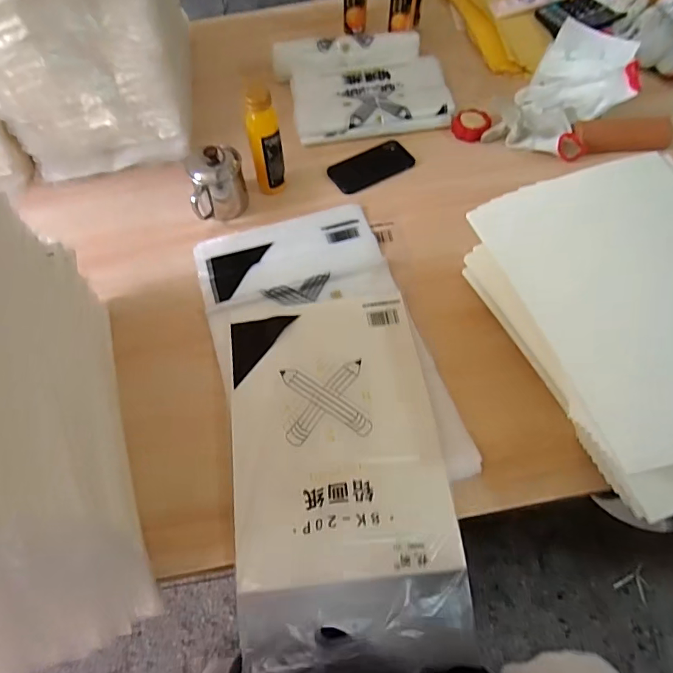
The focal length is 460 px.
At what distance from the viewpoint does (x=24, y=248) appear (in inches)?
18.14

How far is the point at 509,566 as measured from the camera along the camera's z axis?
4.050 ft

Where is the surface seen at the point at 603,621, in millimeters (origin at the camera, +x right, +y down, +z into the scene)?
(641, 688, 1153)

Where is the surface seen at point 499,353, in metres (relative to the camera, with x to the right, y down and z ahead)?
(0.216, 0.023, 0.628)

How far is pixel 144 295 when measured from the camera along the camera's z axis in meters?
0.700

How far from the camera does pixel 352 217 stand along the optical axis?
30.14 inches

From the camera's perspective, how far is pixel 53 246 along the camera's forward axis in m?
0.549

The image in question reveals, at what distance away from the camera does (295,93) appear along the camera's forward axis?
87.3 centimetres

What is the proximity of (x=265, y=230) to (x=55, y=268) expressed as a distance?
334 mm

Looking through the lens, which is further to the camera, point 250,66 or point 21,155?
point 250,66

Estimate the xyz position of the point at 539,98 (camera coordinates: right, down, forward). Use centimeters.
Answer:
(36.1, -42.6, 84.3)

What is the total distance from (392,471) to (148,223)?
565 mm

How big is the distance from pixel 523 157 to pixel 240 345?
0.586m

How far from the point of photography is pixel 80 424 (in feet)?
1.418

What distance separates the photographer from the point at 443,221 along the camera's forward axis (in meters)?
0.748

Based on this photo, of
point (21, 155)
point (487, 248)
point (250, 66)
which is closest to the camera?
point (487, 248)

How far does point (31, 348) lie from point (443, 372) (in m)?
0.495

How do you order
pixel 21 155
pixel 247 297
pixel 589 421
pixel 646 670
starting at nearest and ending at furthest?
pixel 589 421, pixel 247 297, pixel 21 155, pixel 646 670

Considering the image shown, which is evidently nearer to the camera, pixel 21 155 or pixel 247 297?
pixel 247 297

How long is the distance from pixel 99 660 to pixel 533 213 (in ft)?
4.537

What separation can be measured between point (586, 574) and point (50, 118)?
1.538 metres

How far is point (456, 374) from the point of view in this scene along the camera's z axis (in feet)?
2.103

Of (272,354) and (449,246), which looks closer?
(272,354)
